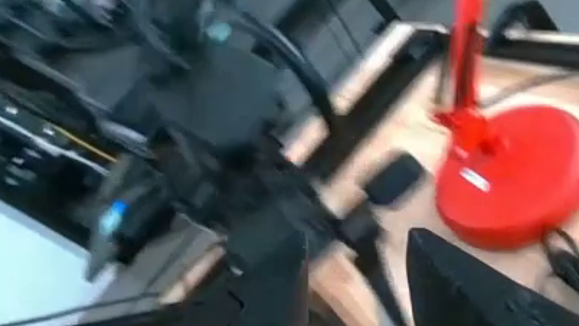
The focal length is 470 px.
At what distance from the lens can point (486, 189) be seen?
1.340ft

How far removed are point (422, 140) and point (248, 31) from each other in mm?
339

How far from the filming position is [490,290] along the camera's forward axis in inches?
2.81

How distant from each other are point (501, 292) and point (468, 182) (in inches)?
15.05

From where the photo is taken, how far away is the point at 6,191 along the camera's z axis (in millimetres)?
3405

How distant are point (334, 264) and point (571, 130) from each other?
0.28 meters

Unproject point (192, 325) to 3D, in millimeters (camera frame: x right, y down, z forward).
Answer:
(-13, 22, 63)

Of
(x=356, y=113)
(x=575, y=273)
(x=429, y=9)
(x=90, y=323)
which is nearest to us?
(x=575, y=273)

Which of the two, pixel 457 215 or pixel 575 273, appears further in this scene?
pixel 457 215

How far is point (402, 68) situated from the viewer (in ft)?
2.24

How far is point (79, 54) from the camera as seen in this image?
1.351 ft

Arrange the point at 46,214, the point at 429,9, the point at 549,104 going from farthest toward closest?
1. the point at 46,214
2. the point at 429,9
3. the point at 549,104

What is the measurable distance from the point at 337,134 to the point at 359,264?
15.69 inches

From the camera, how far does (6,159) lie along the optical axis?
3.40 metres

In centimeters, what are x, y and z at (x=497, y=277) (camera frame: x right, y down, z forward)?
(3.5, 1.9, 7.7)

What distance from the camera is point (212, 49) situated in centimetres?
28.5

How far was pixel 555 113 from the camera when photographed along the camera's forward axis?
15.88 inches

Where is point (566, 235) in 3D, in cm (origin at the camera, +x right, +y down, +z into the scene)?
(21.5, 5.6, 34.7)

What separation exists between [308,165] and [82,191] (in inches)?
133.09

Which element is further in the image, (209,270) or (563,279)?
(209,270)

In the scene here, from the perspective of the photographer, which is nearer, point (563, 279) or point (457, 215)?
point (563, 279)

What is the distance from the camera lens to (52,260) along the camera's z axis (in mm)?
3474

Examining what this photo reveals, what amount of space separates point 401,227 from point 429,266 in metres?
0.43
